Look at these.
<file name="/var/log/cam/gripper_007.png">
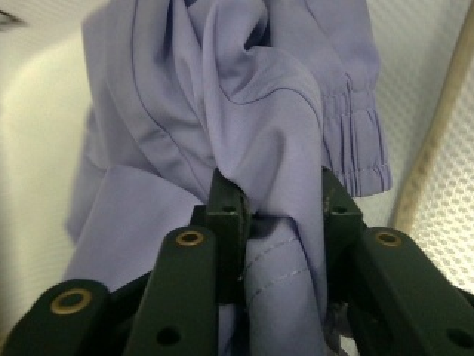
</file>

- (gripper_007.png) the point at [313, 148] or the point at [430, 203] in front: The point at [313, 148]
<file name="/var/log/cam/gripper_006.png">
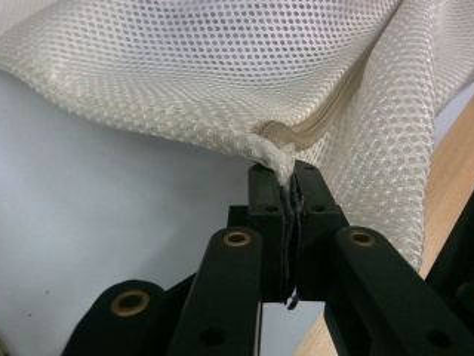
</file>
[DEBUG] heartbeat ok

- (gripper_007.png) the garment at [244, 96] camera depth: 9.6 centimeters
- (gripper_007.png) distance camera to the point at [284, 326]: 6.7 centimeters
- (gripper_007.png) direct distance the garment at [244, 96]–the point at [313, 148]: 2.7 centimeters
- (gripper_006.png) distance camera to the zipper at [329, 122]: 16.9 centimeters
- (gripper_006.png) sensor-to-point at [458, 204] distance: 23.3 centimeters
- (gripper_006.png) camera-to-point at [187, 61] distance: 18.3 centimeters
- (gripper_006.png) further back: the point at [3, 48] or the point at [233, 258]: The point at [3, 48]
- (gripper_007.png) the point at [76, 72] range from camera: 26.7 centimeters
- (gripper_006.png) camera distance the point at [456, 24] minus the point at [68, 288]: 5.4 centimeters
